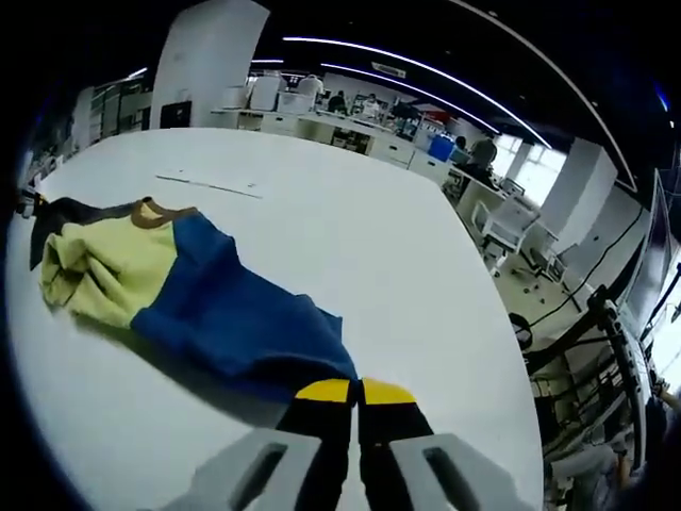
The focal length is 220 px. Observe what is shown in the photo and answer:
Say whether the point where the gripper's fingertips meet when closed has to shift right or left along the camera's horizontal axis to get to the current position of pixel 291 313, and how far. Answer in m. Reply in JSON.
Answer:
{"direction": "left", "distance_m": 0.060}

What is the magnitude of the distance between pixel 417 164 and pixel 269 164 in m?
1.852

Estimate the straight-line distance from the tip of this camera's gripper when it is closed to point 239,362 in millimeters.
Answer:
87

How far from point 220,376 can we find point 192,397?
0.110 feet

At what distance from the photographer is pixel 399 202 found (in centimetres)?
50.4

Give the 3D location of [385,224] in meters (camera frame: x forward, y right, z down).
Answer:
(0.394, 0.062, -0.087)

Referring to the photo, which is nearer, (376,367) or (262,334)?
(262,334)

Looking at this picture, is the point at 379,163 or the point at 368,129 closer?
the point at 379,163

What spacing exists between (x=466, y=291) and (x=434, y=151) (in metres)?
2.266

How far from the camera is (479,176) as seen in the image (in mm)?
2001

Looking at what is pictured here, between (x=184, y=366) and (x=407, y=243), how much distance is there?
1.144ft

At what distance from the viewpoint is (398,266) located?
0.309 m

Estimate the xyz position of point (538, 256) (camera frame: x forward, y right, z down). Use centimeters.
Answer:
(217.5, 245.8, -21.7)

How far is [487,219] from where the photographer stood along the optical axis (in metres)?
1.724

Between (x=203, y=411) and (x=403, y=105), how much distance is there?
20.524 feet

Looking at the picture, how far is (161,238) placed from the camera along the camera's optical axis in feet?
0.663

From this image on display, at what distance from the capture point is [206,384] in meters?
0.126

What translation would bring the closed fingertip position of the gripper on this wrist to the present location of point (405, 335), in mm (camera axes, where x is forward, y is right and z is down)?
(93, 45, 10)

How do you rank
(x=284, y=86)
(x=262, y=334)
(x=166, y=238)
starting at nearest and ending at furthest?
(x=262, y=334), (x=166, y=238), (x=284, y=86)

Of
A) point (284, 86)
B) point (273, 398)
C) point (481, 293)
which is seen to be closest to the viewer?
point (273, 398)

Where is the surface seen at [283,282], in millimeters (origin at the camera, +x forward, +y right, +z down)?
(227, -71, 11)

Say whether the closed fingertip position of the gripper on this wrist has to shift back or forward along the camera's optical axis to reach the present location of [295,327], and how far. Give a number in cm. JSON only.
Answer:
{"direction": "forward", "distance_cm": 3.4}

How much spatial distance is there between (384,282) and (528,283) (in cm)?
330.3

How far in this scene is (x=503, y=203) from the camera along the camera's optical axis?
1624 mm

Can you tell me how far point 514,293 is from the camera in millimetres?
2159

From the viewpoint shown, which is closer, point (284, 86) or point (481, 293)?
point (481, 293)

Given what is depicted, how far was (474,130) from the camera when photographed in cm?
420.5
